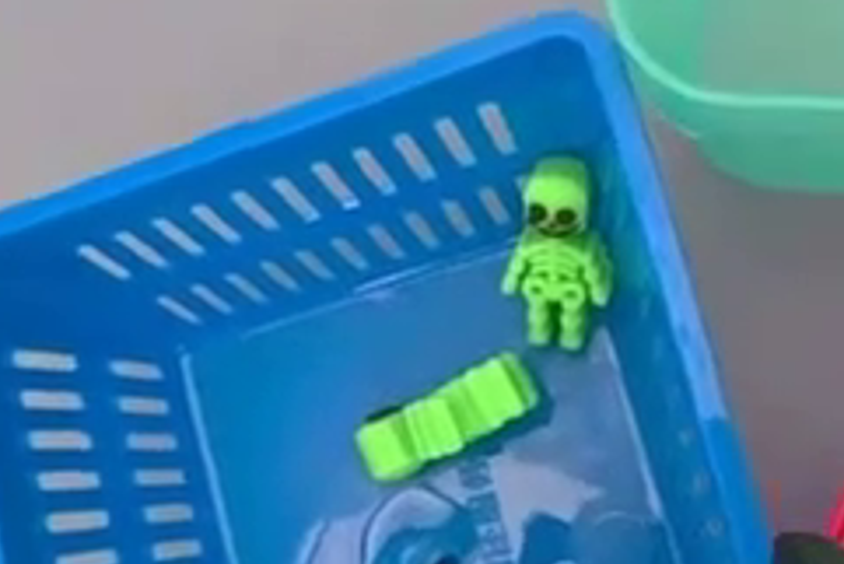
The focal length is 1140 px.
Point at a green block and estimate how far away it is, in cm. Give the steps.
Position in the image: (446, 411)
Opposite edges: (366, 461), (535, 376)
Span in the image = sqrt((535 - 366)**2 + (461 - 376)**2) = 189 px
Physical span ~ 3.5 cm
Distance = focal length * physical span / span in the image = 1140 * 3.5 / 189 = 21.1 cm
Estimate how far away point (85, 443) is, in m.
0.198
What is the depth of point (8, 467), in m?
0.179
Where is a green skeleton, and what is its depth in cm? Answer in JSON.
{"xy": [562, 246], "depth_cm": 19.2}
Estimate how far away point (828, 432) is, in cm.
20.3
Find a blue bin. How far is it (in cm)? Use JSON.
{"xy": [106, 502], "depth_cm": 19.9}
